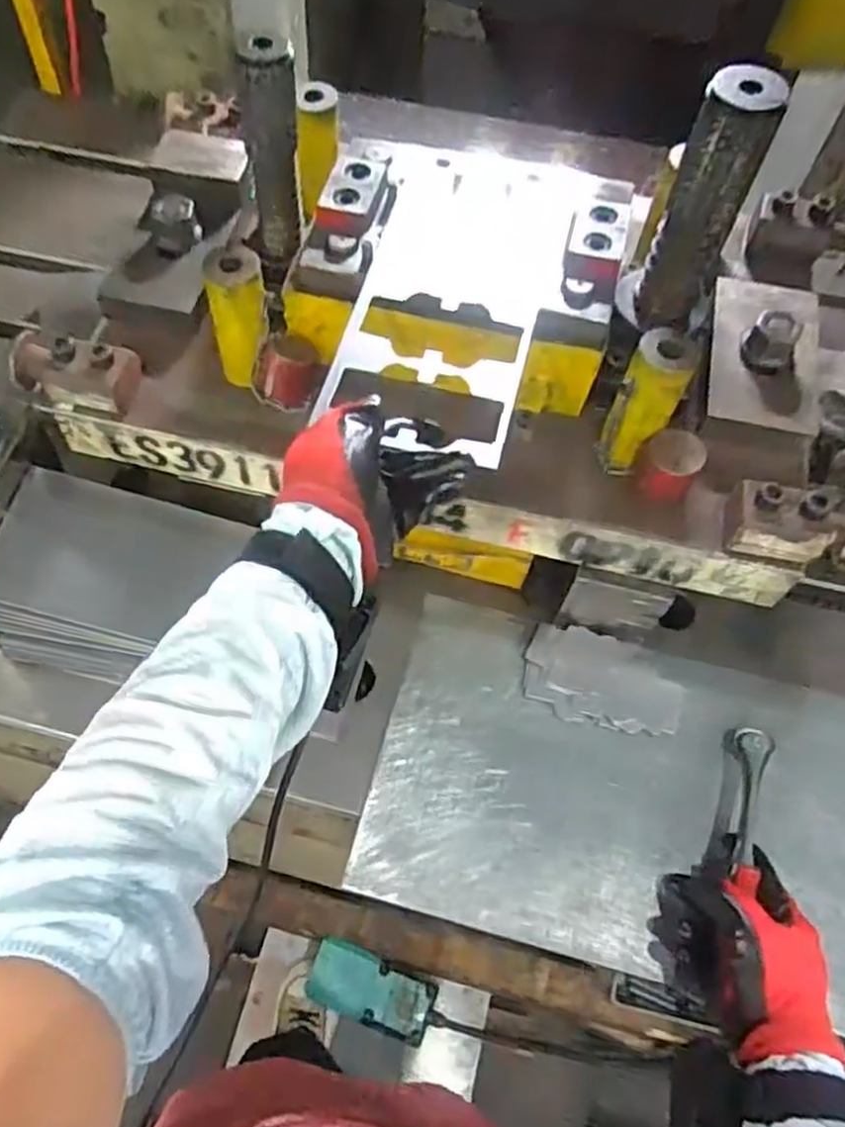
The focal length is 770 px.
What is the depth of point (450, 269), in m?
0.53
